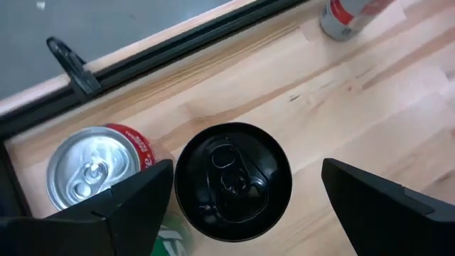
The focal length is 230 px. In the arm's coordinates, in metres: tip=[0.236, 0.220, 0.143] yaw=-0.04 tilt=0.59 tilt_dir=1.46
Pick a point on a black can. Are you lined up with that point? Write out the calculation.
Black can: pixel (233, 177)
Spot straight below the gripper: (248, 171)
Gap right in the image ~ -0.008 m
Gap up in the image ~ -0.003 m
Image right, in the arm's axes = (cos(yaw), sin(yaw)) = (cos(-0.04), sin(-0.04)) = (0.999, -0.040)
Image up, in the arm's axes = (-sin(yaw), cos(yaw)) = (0.040, 0.999)
Move = gap right * image right + gap up * image up = -0.008 * (0.999, -0.040) + (-0.003) * (0.040, 0.999) = (-0.008, -0.003) m
Goal = tip + move = (0.236, 0.220) + (-0.008, -0.003) = (0.228, 0.217) m
Length of the move = sqrt((-0.008)**2 + (-0.003)**2) = 0.009 m
Lined up (within 0.02 m)? 0.009 < 0.02, so yes
